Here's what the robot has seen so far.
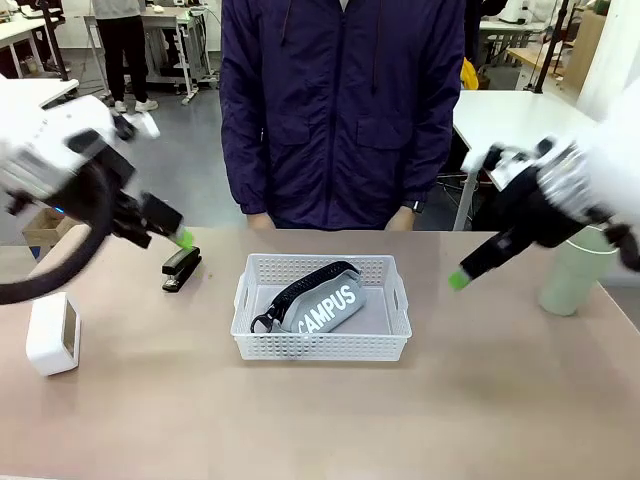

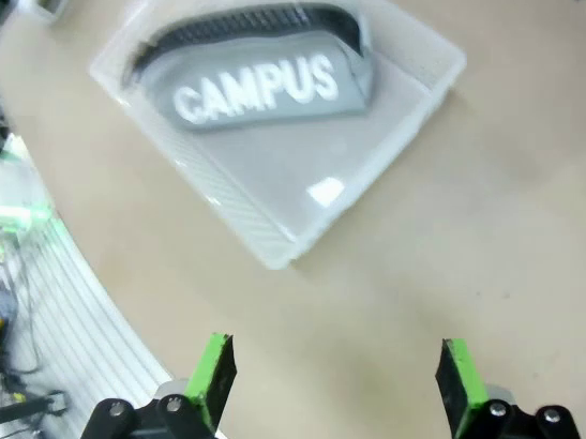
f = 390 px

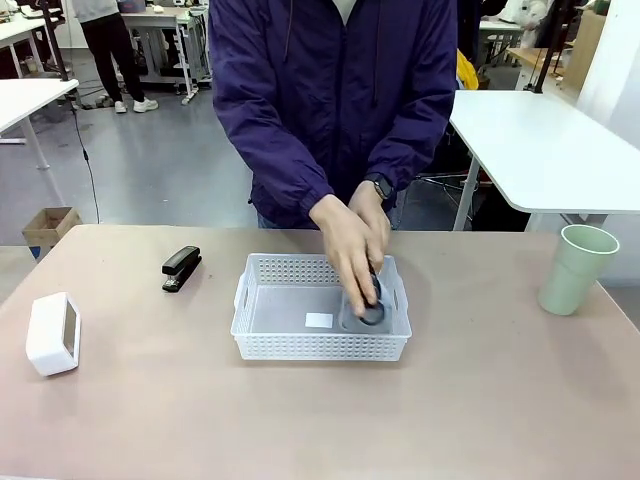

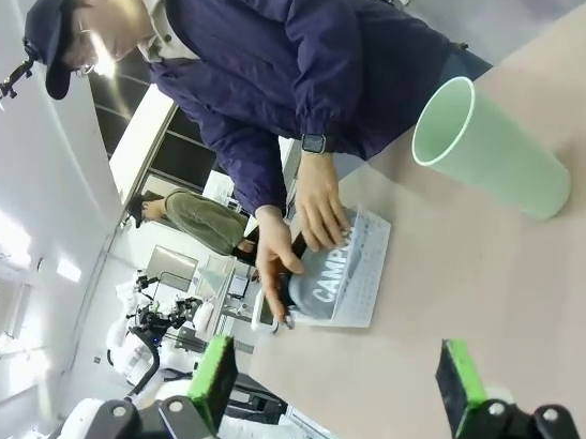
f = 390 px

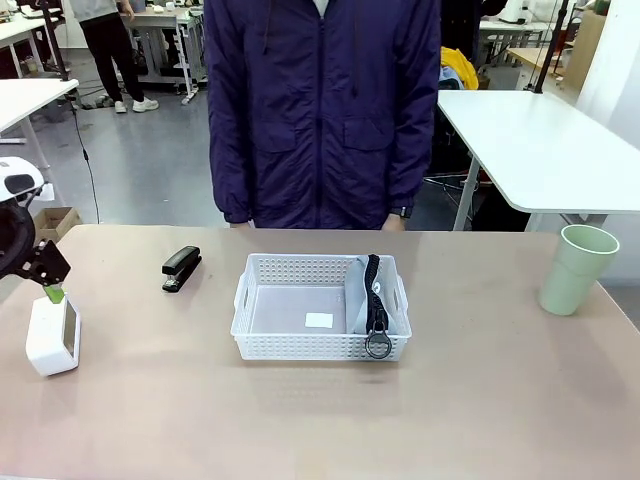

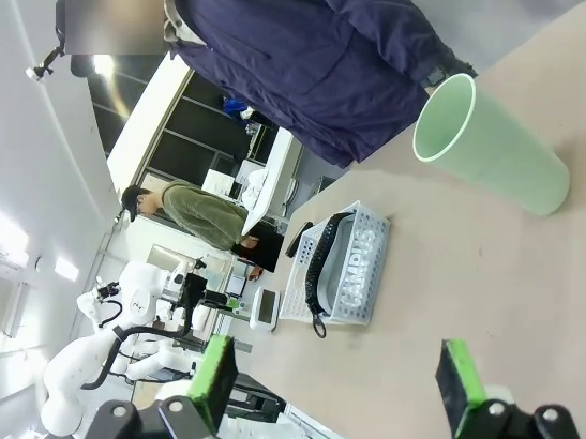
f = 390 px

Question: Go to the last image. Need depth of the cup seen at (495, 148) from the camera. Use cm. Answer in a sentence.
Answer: The cup seen at (495, 148) has a depth from the camera of 29.1cm.

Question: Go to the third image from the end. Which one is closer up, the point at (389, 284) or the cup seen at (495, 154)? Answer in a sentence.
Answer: Depth-wise, of the point at (389, 284) and the cup seen at (495, 154), the nearer is the cup seen at (495, 154).

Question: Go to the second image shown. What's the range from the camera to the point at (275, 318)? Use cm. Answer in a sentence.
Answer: The depth at the point at (275, 318) is 34.8cm.

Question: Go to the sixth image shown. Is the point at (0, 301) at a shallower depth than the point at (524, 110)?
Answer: no

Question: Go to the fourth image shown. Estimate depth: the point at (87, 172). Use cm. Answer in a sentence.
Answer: Along the camera's viewing axis, the point at (87, 172) is 381.7cm out.

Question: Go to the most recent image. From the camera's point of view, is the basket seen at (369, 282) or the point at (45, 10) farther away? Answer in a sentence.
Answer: As for the point at (45, 10) and the basket seen at (369, 282), the farther away is the point at (45, 10).

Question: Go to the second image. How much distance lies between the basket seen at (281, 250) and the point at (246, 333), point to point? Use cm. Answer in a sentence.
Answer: The vector from the basket seen at (281, 250) to the point at (246, 333) has a length of 11.0cm.

